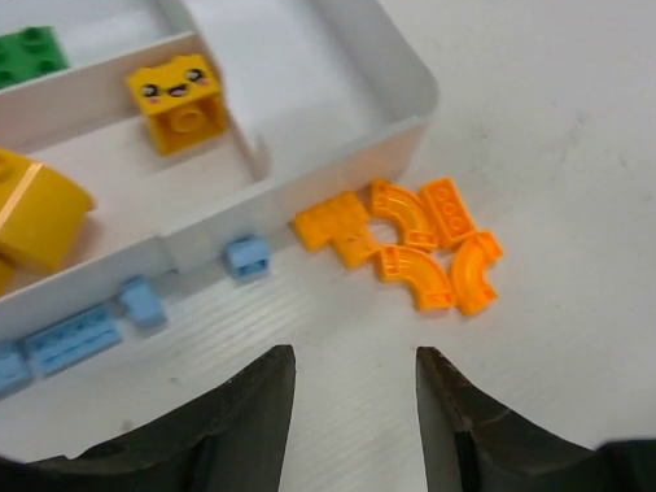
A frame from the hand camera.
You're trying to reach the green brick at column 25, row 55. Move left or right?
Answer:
I'm going with left.
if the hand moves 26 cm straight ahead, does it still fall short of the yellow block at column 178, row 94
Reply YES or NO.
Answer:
NO
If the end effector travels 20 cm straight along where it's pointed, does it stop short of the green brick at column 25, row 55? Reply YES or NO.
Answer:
NO
